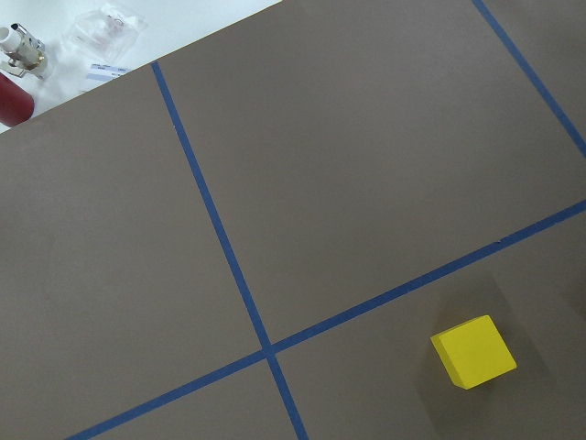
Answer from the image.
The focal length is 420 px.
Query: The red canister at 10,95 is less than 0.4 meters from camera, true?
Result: no
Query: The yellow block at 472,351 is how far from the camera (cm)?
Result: The camera is 38.0 centimeters from the yellow block at 472,351.
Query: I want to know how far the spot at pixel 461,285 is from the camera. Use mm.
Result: 445 millimeters, roughly.
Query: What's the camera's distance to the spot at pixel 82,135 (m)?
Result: Somewhere near 0.554 meters.
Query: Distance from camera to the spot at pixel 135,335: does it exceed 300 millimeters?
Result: yes
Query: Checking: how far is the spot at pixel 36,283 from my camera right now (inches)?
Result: Maybe 20.1 inches.
